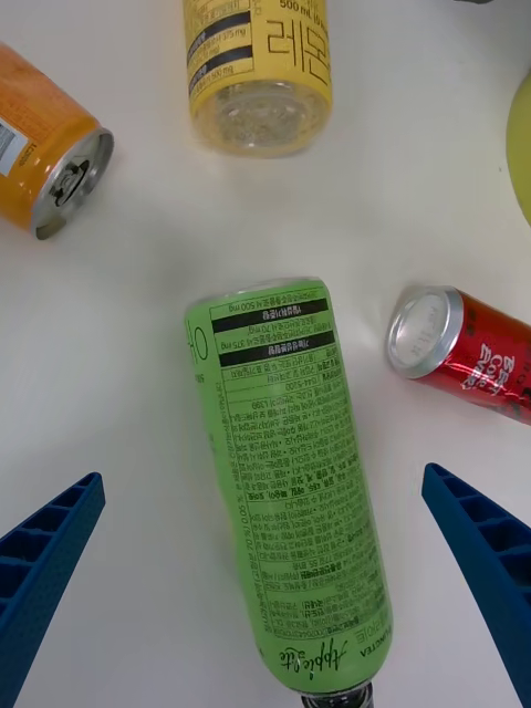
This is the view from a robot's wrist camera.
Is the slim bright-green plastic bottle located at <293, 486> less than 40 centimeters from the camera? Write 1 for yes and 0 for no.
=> 1
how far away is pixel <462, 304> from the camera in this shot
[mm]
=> About 206 millimeters
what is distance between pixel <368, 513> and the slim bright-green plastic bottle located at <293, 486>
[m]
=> About 0.040 meters
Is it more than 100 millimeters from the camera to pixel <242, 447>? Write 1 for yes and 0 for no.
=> 1
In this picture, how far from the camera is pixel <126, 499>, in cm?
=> About 19.8 centimeters
